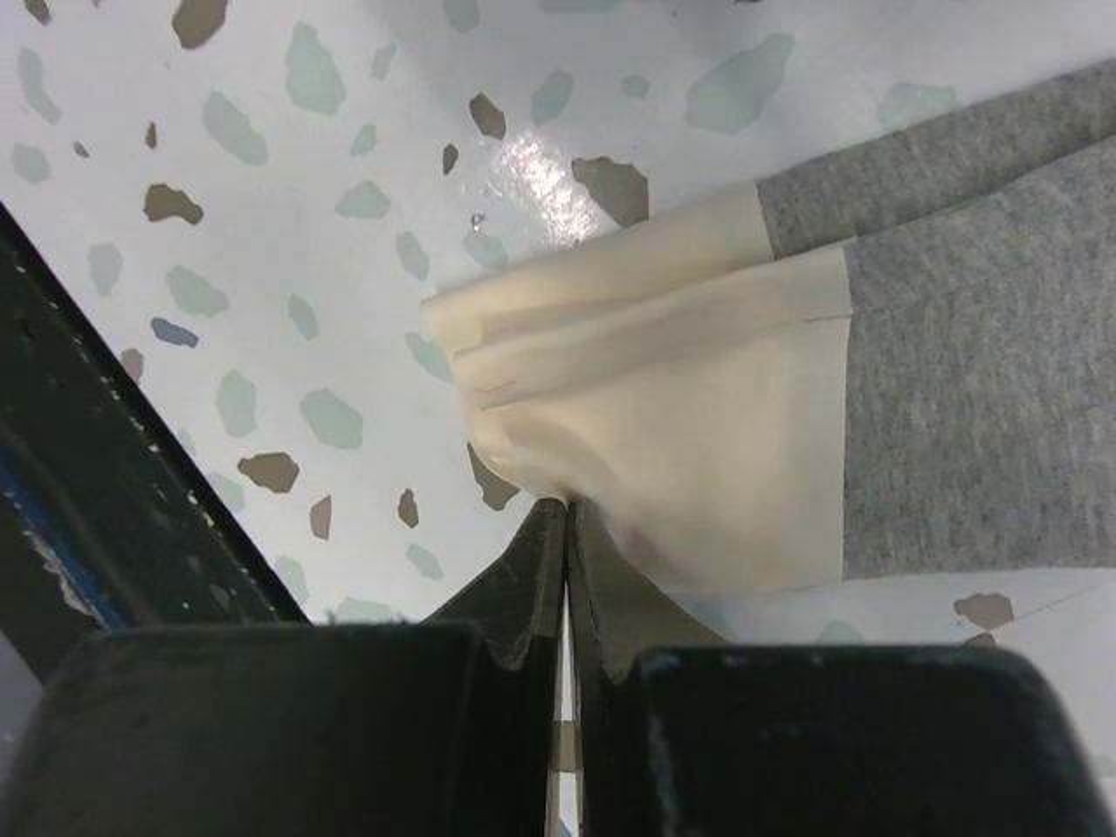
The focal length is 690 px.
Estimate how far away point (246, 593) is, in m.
0.20
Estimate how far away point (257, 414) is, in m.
0.18
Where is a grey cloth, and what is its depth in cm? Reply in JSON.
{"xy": [982, 384], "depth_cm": 11.8}
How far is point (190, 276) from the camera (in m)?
0.18
